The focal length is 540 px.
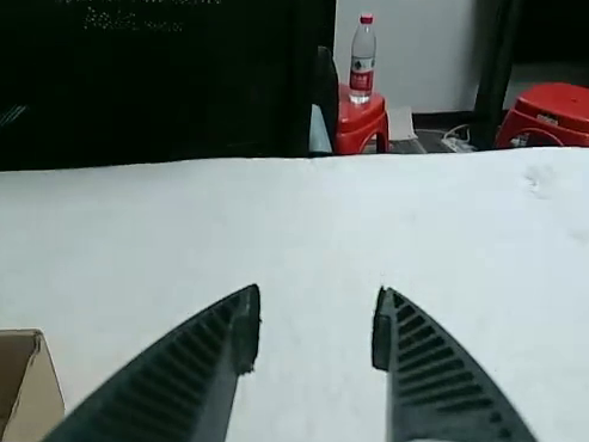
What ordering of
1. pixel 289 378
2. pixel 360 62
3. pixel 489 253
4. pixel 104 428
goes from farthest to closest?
pixel 360 62, pixel 489 253, pixel 289 378, pixel 104 428

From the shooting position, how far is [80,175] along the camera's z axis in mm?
414

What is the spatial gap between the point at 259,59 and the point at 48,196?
0.277 m

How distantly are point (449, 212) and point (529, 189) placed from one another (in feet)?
0.243

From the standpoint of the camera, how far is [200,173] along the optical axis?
0.418m

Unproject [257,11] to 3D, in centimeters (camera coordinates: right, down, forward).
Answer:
(-3.7, -20.7, 53.2)

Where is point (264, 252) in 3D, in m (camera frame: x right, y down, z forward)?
(-0.019, 0.020, 0.345)

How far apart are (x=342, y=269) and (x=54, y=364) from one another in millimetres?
168

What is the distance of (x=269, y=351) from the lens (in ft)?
0.924

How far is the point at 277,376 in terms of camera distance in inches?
10.62

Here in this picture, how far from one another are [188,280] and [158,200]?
90 millimetres

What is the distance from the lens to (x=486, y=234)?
364 mm

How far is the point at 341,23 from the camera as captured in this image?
1803 millimetres

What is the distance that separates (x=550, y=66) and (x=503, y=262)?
1750 mm

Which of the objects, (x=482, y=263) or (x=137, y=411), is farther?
(x=482, y=263)

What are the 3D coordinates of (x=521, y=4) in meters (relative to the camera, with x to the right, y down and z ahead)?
(0.721, -0.689, 1.715)

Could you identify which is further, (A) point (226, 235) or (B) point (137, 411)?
(A) point (226, 235)

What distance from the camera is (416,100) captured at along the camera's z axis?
78.64 inches

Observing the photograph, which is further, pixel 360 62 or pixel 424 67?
pixel 424 67

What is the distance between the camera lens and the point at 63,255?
340 mm

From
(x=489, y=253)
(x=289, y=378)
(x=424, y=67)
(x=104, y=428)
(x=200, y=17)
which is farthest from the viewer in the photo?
(x=424, y=67)

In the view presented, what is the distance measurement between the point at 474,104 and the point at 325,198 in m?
1.800

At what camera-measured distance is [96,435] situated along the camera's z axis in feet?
0.272
